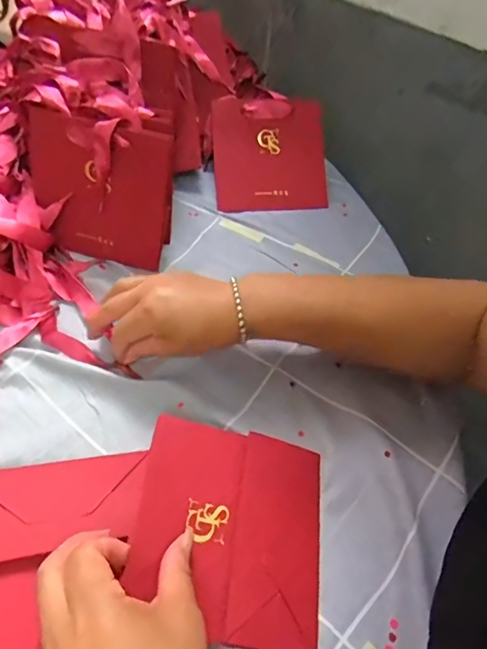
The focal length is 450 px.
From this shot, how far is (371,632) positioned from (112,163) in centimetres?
44.5

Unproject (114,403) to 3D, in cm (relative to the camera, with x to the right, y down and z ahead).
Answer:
(-11.2, 6.9, 39.5)

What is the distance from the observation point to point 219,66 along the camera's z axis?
587mm

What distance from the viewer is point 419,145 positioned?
555 millimetres

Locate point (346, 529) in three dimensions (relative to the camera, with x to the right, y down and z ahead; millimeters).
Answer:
(79, 158, 350)

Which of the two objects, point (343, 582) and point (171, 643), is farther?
point (343, 582)

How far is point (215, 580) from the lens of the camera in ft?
0.99

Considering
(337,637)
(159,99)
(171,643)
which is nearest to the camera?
(171,643)

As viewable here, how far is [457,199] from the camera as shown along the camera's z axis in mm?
590

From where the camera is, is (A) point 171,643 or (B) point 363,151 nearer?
(A) point 171,643

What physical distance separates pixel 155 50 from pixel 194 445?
0.41 m

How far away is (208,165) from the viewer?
0.59 meters

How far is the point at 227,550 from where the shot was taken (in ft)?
1.03

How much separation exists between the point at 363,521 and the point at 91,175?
400mm

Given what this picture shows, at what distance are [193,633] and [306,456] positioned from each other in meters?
0.16

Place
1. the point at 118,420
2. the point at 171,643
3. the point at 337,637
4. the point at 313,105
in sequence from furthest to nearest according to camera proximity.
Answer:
the point at 313,105
the point at 118,420
the point at 337,637
the point at 171,643

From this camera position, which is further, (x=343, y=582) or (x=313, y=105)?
(x=313, y=105)

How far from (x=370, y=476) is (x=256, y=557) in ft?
0.37

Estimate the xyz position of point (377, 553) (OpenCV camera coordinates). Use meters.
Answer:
(0.100, 0.170, 0.339)

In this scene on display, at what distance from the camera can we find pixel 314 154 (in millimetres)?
569

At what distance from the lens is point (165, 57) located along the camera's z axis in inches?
18.95

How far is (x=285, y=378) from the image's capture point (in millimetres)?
420

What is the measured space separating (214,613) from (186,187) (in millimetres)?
471
